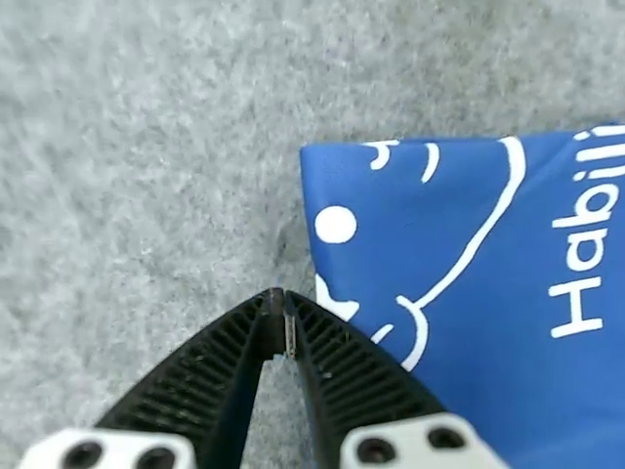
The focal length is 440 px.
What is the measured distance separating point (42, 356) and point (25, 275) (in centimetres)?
2.6

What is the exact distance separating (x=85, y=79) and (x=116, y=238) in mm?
51

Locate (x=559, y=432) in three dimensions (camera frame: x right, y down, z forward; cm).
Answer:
(8.2, 6.5, 14.2)

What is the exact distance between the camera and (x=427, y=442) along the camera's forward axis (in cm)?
7.4

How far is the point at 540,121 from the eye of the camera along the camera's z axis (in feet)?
0.528

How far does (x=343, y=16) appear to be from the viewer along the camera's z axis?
14.9 cm

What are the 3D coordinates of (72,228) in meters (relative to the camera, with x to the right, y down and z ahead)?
(-0.072, 0.000, 0.141)

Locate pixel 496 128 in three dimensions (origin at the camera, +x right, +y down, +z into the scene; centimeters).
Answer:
(6.9, -3.6, 15.9)

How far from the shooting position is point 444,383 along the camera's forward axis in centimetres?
13.6

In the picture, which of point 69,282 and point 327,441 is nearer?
point 327,441

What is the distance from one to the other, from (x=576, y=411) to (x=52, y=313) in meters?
0.169

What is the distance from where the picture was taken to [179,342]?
0.146 m

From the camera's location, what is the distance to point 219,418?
8.1 cm

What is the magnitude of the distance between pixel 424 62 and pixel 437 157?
4.9 cm

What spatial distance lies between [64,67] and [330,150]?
0.288 ft

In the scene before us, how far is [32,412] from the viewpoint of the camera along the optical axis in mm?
140

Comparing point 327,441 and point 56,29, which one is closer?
point 327,441

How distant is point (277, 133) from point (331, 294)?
0.187 feet

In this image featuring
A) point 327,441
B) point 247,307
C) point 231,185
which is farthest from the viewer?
point 231,185

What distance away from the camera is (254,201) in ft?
0.485

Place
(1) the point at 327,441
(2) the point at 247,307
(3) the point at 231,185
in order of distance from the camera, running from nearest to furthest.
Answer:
1. (1) the point at 327,441
2. (2) the point at 247,307
3. (3) the point at 231,185

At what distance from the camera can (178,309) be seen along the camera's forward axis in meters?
0.146
